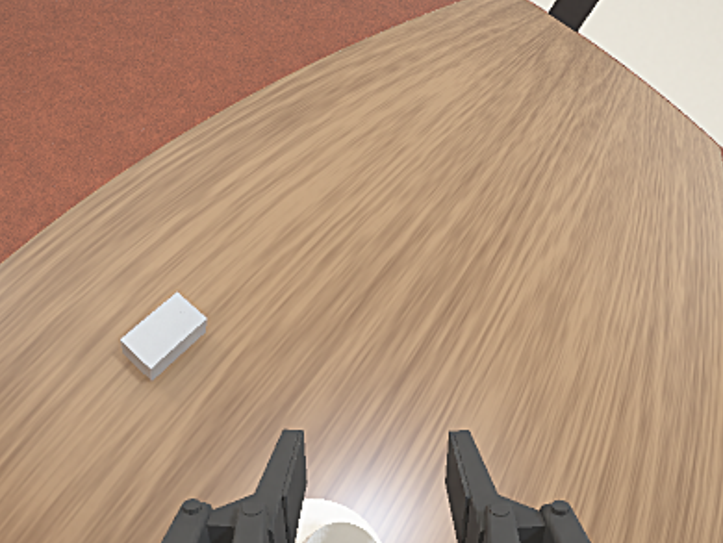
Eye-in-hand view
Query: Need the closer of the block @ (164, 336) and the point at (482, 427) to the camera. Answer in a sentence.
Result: The closer one is the block @ (164, 336).
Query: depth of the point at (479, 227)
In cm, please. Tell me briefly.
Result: Somewhere near 51.3 cm.
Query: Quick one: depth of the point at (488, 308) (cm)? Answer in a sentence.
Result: It's roughly 44.9 cm from the lens.
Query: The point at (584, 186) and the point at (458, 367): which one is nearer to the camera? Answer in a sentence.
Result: That would be the point at (458, 367).
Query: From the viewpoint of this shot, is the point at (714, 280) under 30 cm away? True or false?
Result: False
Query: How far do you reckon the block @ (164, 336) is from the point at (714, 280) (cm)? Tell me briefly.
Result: Estimated: 72.9 cm.
